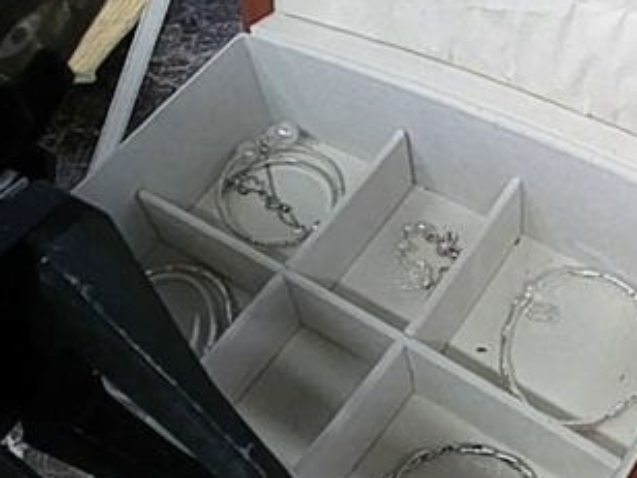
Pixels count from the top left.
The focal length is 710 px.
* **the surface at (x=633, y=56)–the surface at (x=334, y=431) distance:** 6 in.
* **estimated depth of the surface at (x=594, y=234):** 10 in.
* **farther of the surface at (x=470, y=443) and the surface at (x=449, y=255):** The surface at (x=449, y=255).
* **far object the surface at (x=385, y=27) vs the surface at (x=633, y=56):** The surface at (x=385, y=27).
